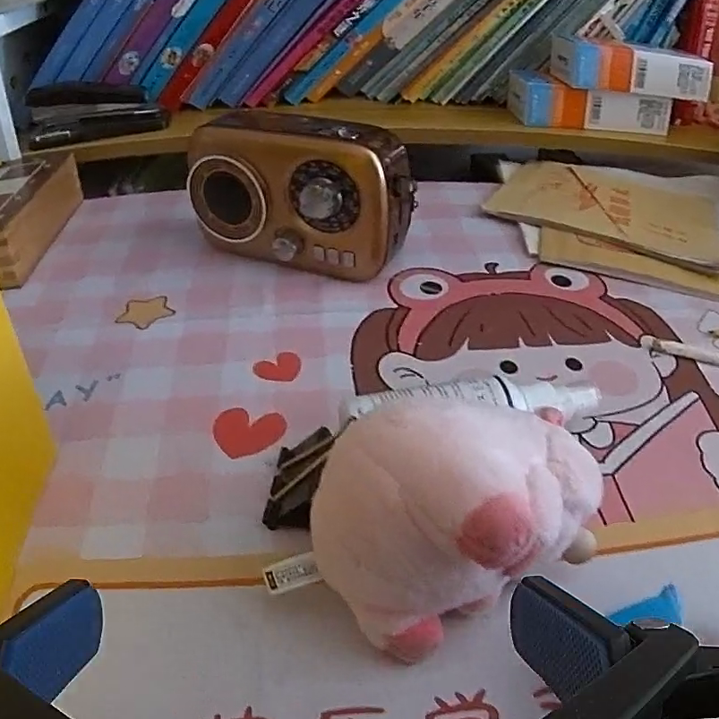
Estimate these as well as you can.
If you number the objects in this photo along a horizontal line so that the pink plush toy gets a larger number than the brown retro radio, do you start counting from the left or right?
left
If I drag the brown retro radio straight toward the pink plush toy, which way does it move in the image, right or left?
right
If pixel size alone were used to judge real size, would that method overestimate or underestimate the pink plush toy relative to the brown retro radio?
overestimate
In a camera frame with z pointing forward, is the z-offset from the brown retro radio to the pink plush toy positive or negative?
negative
